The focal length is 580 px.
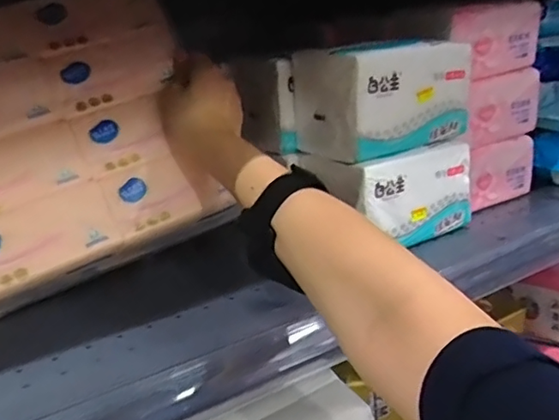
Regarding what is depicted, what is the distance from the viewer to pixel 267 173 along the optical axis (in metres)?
0.42

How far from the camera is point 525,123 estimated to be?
0.71 metres

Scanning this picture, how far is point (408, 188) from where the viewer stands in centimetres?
55.8

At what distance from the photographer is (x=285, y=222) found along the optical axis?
39.2 centimetres

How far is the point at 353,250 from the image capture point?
35.1 cm

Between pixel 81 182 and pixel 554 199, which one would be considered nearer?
pixel 81 182

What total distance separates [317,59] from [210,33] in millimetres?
305

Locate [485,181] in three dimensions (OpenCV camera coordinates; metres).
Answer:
(0.239, -0.033, 0.684)

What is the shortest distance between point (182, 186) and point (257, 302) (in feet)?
0.40

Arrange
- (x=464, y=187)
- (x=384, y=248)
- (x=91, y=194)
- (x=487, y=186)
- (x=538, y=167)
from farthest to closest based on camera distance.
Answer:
(x=538, y=167), (x=487, y=186), (x=464, y=187), (x=91, y=194), (x=384, y=248)

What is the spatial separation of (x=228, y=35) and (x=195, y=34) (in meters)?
0.05

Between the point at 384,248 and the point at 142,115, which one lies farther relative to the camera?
the point at 142,115

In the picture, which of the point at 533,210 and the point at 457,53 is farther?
the point at 533,210

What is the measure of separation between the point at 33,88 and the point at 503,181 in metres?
0.53

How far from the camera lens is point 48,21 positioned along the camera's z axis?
516 mm

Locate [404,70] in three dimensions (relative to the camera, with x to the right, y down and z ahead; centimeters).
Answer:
(11.0, -12.3, 52.1)

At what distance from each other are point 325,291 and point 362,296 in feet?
0.10

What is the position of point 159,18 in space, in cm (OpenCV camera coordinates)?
(-11.3, -17.9, 54.3)

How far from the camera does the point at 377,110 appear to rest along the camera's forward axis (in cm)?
52.3

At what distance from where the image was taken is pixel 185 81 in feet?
1.65

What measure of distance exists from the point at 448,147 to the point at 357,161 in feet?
0.39

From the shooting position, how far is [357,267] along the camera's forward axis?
13.60 inches

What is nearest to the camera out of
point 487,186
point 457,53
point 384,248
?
point 384,248
